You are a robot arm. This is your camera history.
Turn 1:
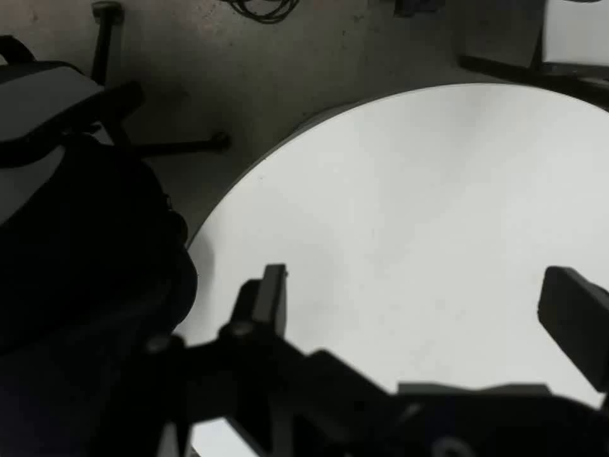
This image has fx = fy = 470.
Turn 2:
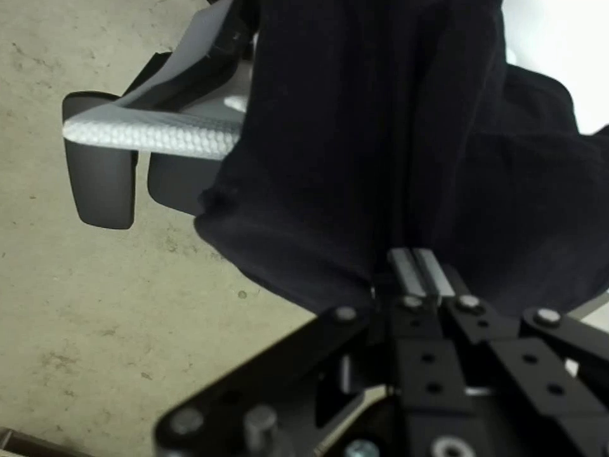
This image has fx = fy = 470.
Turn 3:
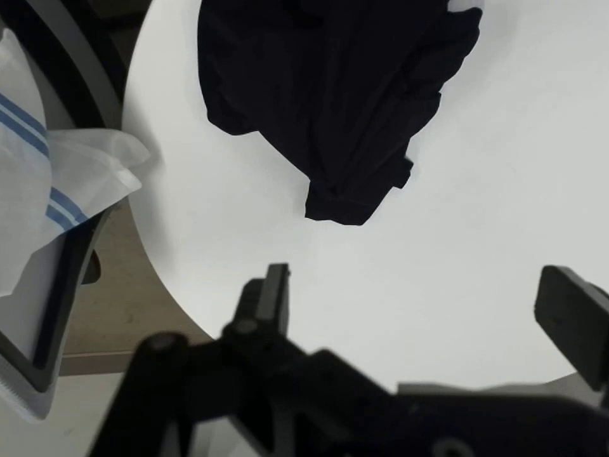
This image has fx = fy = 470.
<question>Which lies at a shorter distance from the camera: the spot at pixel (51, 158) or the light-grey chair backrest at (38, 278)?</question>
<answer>the spot at pixel (51, 158)</answer>
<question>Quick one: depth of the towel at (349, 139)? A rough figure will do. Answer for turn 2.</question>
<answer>~17 centimeters</answer>
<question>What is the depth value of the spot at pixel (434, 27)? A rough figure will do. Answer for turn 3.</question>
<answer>~47 centimeters</answer>
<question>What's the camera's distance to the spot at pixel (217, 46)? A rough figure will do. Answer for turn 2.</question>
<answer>~58 centimeters</answer>
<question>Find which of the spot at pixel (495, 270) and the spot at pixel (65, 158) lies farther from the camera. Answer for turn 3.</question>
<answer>the spot at pixel (495, 270)</answer>
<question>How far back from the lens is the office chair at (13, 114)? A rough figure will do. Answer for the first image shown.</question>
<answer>~65 centimeters</answer>
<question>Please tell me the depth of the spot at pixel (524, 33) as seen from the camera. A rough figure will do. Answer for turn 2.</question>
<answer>~46 centimeters</answer>
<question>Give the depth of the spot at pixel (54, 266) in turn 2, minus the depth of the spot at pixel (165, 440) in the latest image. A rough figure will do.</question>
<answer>162 centimeters</answer>
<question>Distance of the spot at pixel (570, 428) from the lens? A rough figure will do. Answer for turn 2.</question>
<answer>~7 centimeters</answer>
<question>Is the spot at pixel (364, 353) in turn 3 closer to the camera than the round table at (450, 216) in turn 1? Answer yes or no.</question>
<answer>no</answer>
